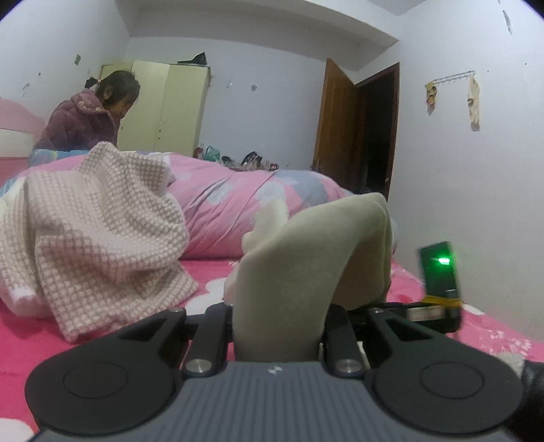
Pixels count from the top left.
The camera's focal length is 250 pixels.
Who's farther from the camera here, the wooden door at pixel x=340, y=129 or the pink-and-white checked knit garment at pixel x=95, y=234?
The wooden door

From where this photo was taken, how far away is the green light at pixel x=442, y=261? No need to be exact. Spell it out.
Twenty centimetres

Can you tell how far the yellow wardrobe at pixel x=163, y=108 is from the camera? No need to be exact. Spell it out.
Two hundred centimetres

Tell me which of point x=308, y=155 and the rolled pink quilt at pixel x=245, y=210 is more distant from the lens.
Point x=308, y=155

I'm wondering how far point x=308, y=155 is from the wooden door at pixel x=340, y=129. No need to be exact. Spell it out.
Forty-six centimetres

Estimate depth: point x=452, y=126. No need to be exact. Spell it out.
One hundred thirty-three centimetres

